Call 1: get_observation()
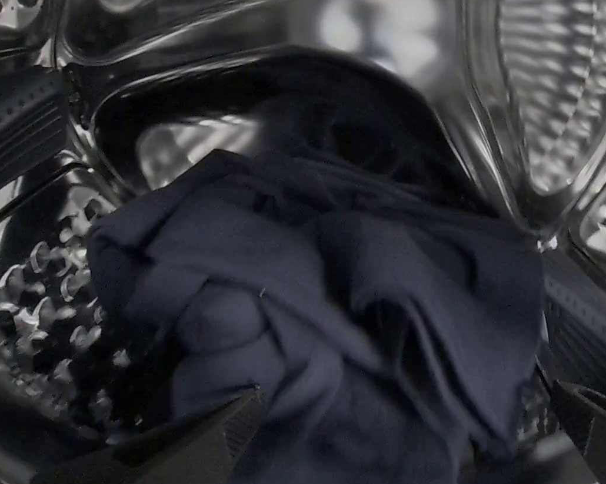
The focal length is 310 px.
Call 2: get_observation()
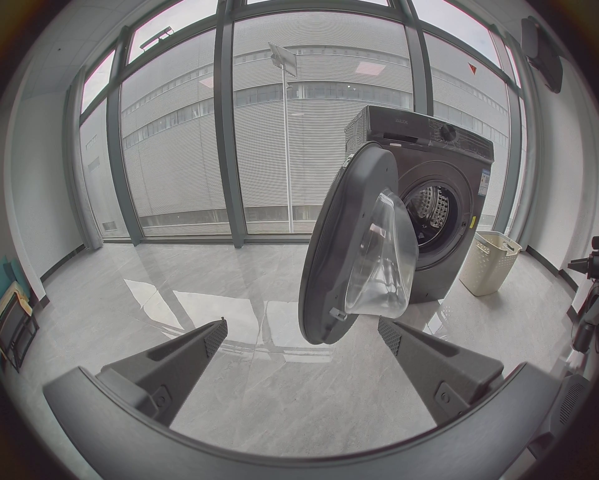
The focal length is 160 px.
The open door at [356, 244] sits 209 millimetres from the camera.
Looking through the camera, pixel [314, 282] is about 189 millimetres away.
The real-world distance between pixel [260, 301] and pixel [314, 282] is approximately 723 millimetres.
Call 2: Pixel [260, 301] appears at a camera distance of 817 millimetres.
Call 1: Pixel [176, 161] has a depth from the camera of 250 millimetres.
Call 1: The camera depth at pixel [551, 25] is 145 millimetres.
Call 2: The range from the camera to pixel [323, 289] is 191 millimetres.
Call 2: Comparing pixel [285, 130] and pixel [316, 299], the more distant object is pixel [285, 130].
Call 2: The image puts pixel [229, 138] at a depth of 1015 millimetres.
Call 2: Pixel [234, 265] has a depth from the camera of 1116 millimetres.
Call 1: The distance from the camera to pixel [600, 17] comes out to 131 millimetres.
